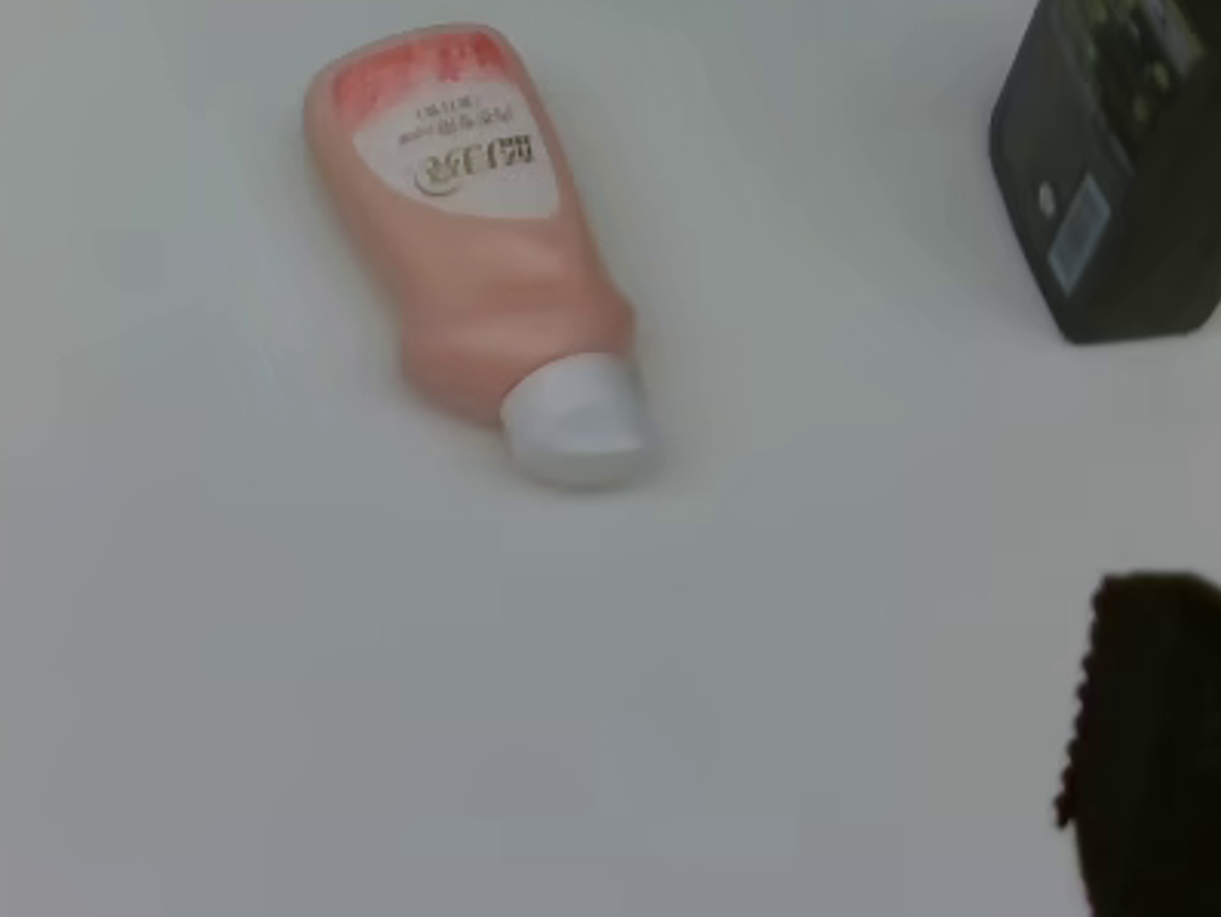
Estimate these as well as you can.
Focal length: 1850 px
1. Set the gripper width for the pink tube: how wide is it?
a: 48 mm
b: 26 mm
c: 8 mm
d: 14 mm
a: 48 mm
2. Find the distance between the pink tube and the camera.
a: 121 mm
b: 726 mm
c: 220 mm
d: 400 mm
d: 400 mm
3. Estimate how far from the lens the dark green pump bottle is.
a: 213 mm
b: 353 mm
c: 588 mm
b: 353 mm
